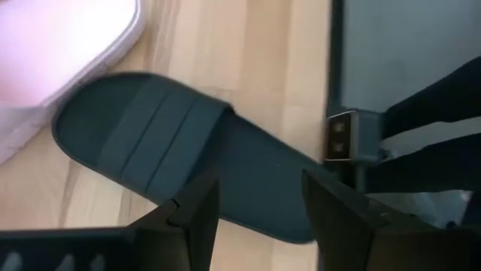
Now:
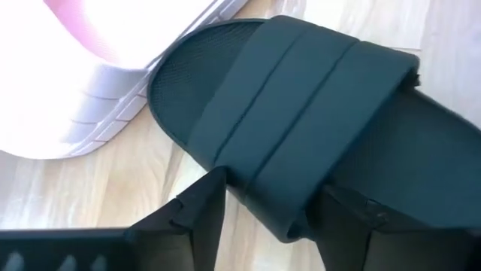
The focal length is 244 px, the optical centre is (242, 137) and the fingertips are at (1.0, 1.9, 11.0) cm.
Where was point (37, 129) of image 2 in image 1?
out of view
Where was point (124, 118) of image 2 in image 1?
[16, 146]
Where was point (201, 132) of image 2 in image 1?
[107, 156]
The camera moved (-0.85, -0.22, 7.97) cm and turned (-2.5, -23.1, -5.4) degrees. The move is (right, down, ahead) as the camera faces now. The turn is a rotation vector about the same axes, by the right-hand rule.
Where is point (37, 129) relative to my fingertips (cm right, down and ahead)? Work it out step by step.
In image 1: out of view, so can't triangulate
Depth ≈ 15.5 cm
Right of the camera ≈ -13.2 cm
Down from the camera ≈ -0.6 cm
Offset = (right, down, depth) − fingertips = (-13.2, -0.6, 15.5) − (1.0, 1.9, 11.0) = (-14.2, -2.5, 4.5) cm
Is that point where the fingertips would close? no
